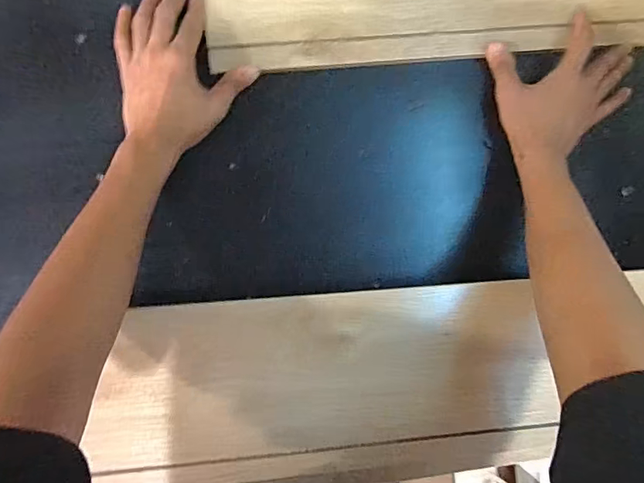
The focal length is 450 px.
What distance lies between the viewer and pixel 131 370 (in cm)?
40.8

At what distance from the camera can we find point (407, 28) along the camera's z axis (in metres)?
0.497

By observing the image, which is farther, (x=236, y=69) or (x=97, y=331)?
(x=236, y=69)

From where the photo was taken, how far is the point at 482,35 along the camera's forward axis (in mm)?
503

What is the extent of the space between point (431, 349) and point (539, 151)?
228 mm

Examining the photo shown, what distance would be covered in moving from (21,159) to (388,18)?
0.405 m

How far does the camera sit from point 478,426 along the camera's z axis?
44.9cm

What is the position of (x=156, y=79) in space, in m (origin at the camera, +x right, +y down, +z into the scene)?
(-0.156, -0.152, 0.434)

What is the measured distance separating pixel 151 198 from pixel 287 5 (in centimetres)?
24.4

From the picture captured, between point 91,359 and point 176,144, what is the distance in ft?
0.687

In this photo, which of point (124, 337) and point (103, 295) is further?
point (124, 337)

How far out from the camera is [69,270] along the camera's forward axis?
346 mm

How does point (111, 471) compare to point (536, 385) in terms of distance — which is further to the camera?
point (536, 385)

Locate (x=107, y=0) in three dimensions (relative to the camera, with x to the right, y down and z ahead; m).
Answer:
(-0.215, -0.240, 0.466)

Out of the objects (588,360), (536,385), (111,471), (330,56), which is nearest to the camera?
(588,360)

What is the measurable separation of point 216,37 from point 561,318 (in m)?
0.417

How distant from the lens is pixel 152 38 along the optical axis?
441 mm

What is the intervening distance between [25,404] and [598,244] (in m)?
0.465

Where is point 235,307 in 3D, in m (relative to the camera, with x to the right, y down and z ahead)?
(-0.082, 0.063, 0.424)

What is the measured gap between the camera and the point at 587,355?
1.131 feet

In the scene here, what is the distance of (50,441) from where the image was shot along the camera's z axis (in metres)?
0.279

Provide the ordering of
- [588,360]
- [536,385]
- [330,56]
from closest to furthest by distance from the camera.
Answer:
[588,360] → [536,385] → [330,56]

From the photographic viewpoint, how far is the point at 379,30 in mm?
491
